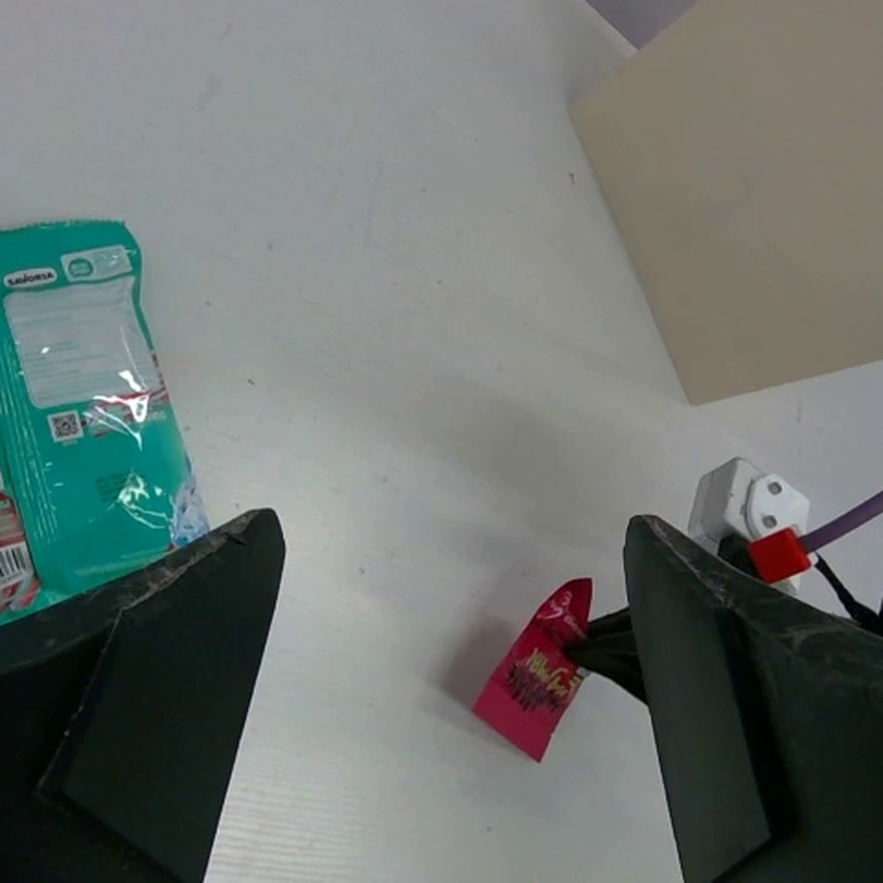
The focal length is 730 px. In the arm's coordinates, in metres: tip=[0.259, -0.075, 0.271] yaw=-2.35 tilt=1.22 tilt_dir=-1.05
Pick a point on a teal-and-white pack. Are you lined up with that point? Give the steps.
Teal-and-white pack: at (45, 470)
Spot straight below the gripper: (157, 582)
Gap right in the image ~ -0.057 m
Gap up in the image ~ 0.045 m
Image right, in the arm's axes = (cos(yaw), sin(yaw)) = (cos(-2.35), sin(-2.35)) = (-0.703, -0.711)
Image up, in the arm's axes = (-sin(yaw), cos(yaw)) = (0.711, -0.703)
Move = gap right * image right + gap up * image up = -0.057 * (-0.703, -0.711) + 0.045 * (0.711, -0.703) = (0.072, 0.009) m
Target = tip + move = (0.259, -0.075) + (0.072, 0.009) = (0.331, -0.066) m
Distance to move = sqrt(0.072**2 + 0.009**2) = 0.073 m
Lined up (within 0.02 m)? 0.073 >= 0.02, so no
